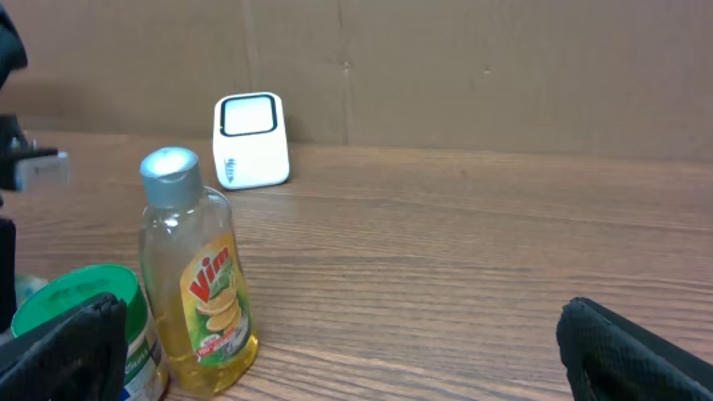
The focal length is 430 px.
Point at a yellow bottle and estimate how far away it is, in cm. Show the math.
Location: (195, 285)
Endpoints: (145, 281), (238, 261)
Size in pixels = √((238 - 145)² + (281 - 261)²) = 95 px
Real size ≈ 5.4 cm
Depth = focal length × real size / size in pixels = 430 × 5.4 / 95 = 24.4 cm
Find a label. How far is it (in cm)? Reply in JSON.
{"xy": [216, 307], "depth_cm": 26.4}
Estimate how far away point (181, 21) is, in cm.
64.4
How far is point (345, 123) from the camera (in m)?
0.650
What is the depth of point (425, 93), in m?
0.601
